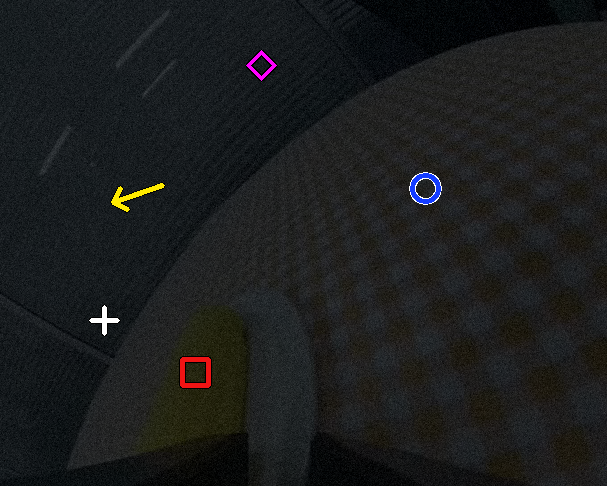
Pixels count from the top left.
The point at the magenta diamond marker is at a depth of 586 mm.
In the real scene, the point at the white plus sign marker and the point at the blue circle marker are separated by 797 mm, point to point.
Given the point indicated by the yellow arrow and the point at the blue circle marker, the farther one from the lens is the point indicated by the yellow arrow.
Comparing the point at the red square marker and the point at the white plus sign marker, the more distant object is the point at the white plus sign marker.
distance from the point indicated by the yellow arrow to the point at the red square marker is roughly 597 mm
